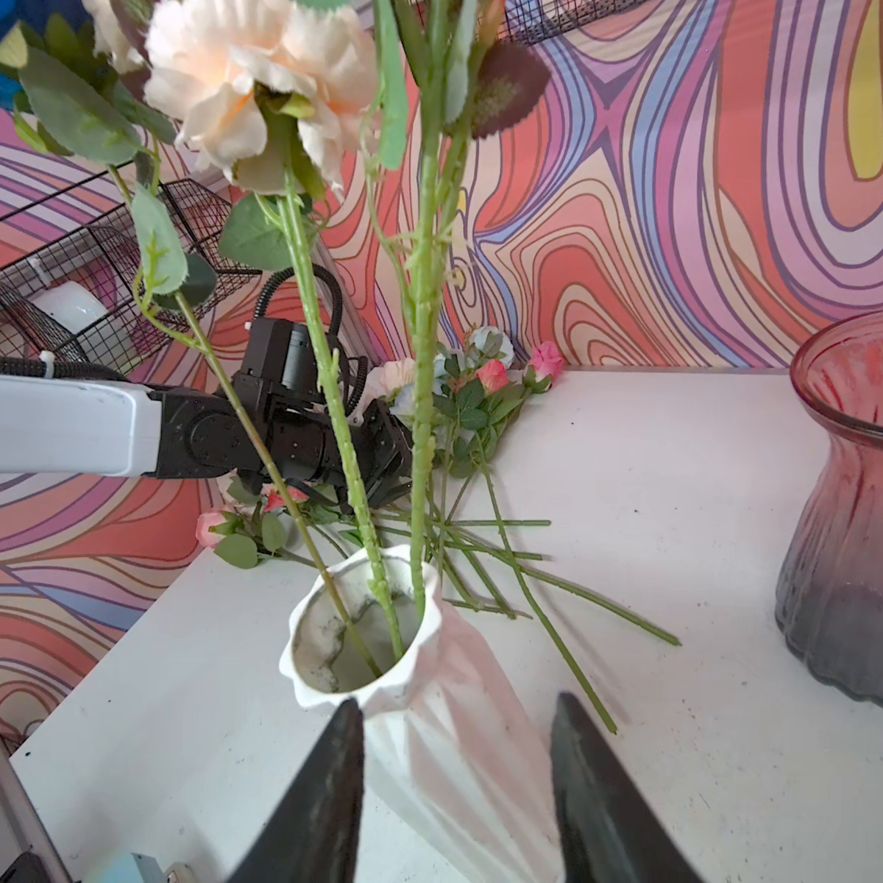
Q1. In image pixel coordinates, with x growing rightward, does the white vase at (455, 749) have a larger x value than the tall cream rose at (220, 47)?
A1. yes

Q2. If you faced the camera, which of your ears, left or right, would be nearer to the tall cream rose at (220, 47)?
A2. right

